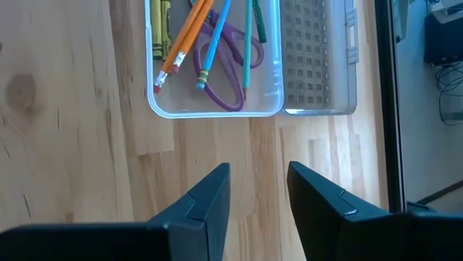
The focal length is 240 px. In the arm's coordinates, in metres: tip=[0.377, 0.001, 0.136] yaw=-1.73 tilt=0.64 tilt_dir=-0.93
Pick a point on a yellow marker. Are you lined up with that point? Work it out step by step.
Yellow marker: at (156, 25)
Spot straight below the gripper: (178, 160)
Error right in the picture ≈ -0.029 m
Error up in the picture ≈ 0.123 m
Picture right, in the arm's axes = (cos(yaw), sin(yaw)) = (cos(-1.73), sin(-1.73)) = (-0.159, -0.987)
Picture up, in the arm's axes = (-sin(yaw), cos(yaw)) = (0.987, -0.159)
Move = error right × picture right + error up × picture up = -0.029 × (-0.159, -0.987) + 0.123 × (0.987, -0.159) = (0.126, 0.009) m
New position = tip + move = (0.377, 0.001) + (0.126, 0.009) = (0.503, 0.010) m
Distance to move = √(0.126² + 0.009²) = 0.126 m
Lined up (within 0.02 m)? 0.126 ≥ 0.02, so no
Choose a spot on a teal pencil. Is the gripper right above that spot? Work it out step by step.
Teal pencil: at (248, 32)
Spot straight below the gripper: (178, 160)
Error right in the picture ≈ 0.064 m
Error up in the picture ≈ 0.136 m
Picture right, in the arm's axes = (cos(yaw), sin(yaw)) = (cos(-1.73), sin(-1.73)) = (-0.159, -0.987)
Picture up, in the arm's axes = (-sin(yaw), cos(yaw)) = (0.987, -0.159)
Move = error right × picture right + error up × picture up = 0.064 × (-0.159, -0.987) + 0.136 × (0.987, -0.159) = (0.124, -0.085) m
New position = tip + move = (0.377, 0.001) + (0.124, -0.085) = (0.501, -0.084) m
Distance to move = √(0.124² + (-0.085)²) = 0.150 m
Lined up (within 0.02 m)? 0.150 ≥ 0.02, so no
